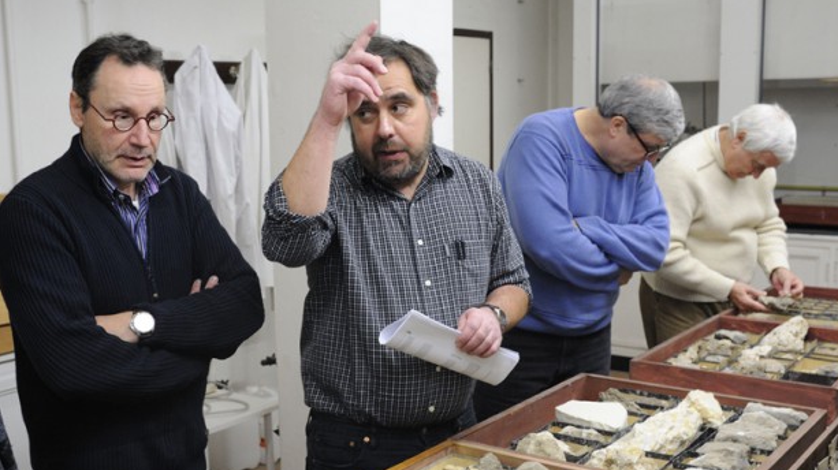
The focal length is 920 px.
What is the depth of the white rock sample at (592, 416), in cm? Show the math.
Opposite edges: (555, 415), (628, 417)
Actual size ≈ 17.4 cm
Size in the image = √((628 - 555)² + (417 - 415)²) = 73 px
Depth = focal length × actual size / size in the image = 920 × 17.4 / 73 = 219.3 cm
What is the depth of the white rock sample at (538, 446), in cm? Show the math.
Opposite edges: (517, 442), (566, 452)
Actual size ≈ 10.8 cm
Size in the image = √((566 - 517)² + (452 - 442)²) = 50 px
Depth = focal length × actual size / size in the image = 920 × 10.8 / 50 = 198.7 cm
